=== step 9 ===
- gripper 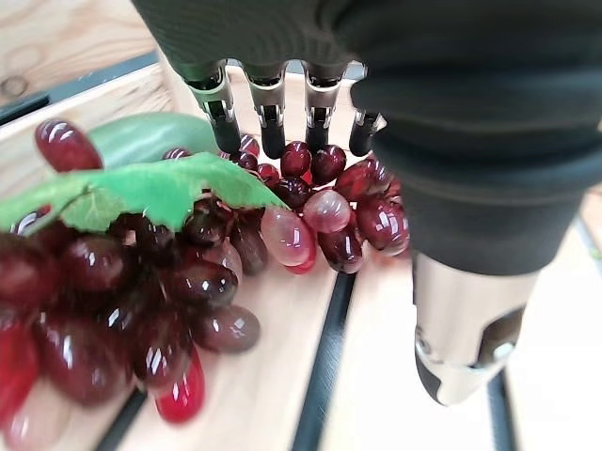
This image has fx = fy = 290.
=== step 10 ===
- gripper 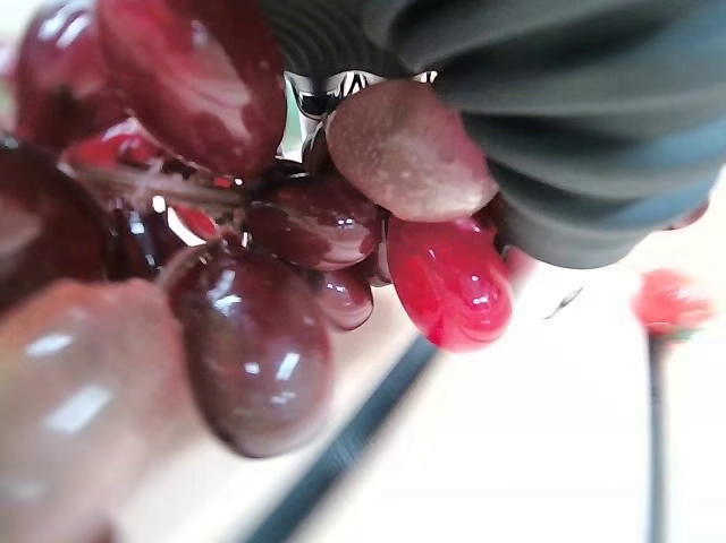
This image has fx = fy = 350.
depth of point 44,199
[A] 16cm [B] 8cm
[B] 8cm
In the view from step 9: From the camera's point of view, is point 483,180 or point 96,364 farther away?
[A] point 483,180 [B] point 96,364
[B] point 96,364
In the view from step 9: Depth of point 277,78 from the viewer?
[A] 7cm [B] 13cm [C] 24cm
[B] 13cm
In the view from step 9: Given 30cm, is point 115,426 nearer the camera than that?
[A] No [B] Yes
[B] Yes
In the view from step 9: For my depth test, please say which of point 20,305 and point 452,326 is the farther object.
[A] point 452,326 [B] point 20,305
[B] point 20,305
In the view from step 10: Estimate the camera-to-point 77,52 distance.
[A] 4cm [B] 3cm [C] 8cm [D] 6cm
[C] 8cm
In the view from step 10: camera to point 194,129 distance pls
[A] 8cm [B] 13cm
[A] 8cm
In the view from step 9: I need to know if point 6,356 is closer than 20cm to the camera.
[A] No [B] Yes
[B] Yes
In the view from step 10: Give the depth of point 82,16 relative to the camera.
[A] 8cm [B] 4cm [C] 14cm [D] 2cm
[A] 8cm
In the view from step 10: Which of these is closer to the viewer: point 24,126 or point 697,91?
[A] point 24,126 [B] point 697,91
[B] point 697,91
